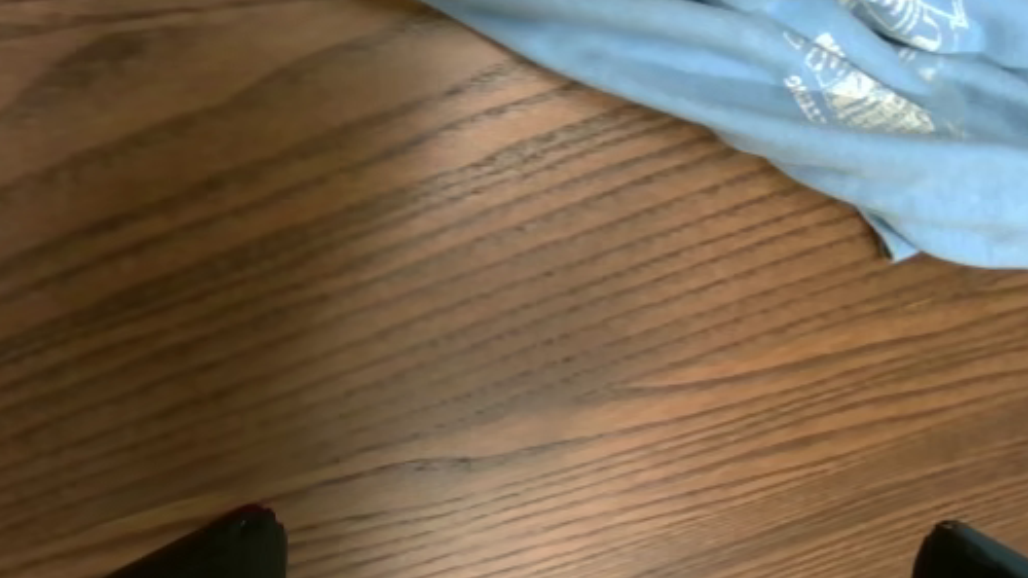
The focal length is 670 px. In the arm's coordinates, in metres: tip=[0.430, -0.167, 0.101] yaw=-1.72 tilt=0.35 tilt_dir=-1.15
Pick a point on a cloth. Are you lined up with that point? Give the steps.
Cloth: at (998, 83)
Where the gripper would land: (493, 327)
Offset right in the picture ≈ 0.171 m
Offset up in the picture ≈ 0.072 m
Picture right, in the arm's axes = (cos(yaw), sin(yaw)) = (cos(-1.72), sin(-1.72)) = (-0.149, -0.989)
Picture up, in the arm's axes = (-sin(yaw), cos(yaw)) = (0.989, -0.149)
Move = offset right * picture right + offset up * picture up = 0.171 * (-0.149, -0.989) + 0.072 * (0.989, -0.149) = (0.046, -0.180) m
New position = tip + move = (0.430, -0.167) + (0.046, -0.180) = (0.476, -0.347) m
Length of the move = sqrt(0.046^2 + (-0.180)^2) = 0.186 m
Lined up (within 0.02 m)? 0.186 >= 0.02, so no
